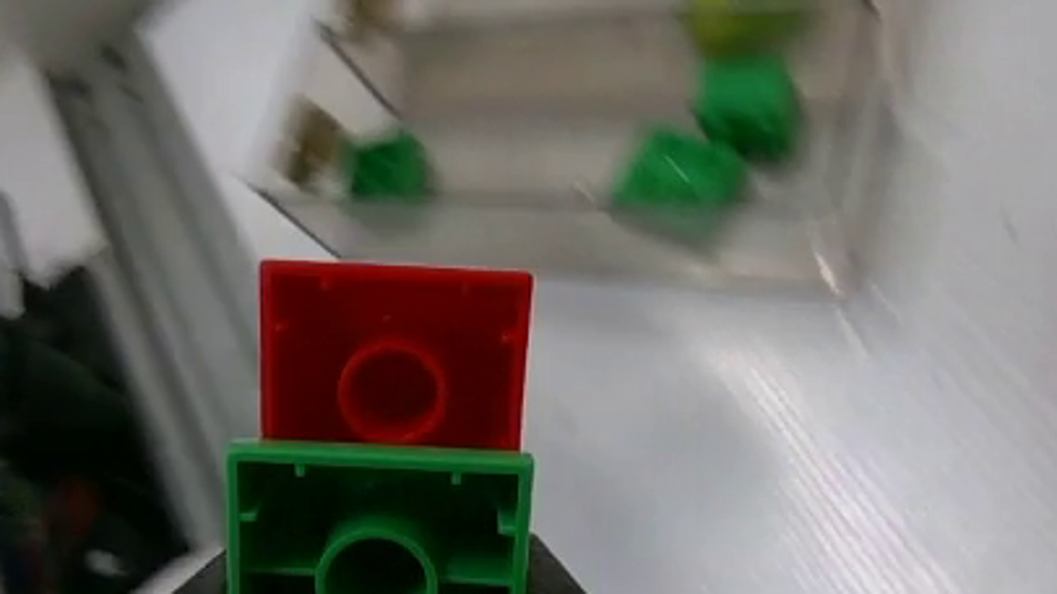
1. Does the small green lego seen at (x=748, y=108) measure wider than 2 cm? Reply YES or NO.
YES
2. which way should the small green lego seen at (x=748, y=108) move sideways to be horizontally centered in the image? one word please.
left
